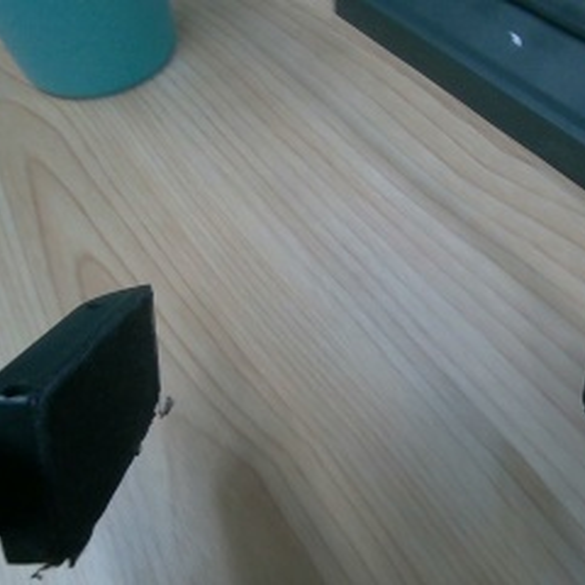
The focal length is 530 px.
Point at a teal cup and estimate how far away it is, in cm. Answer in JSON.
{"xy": [76, 42], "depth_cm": 17.4}
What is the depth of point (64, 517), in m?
0.06
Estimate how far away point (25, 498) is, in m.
0.06
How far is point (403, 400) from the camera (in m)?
0.12
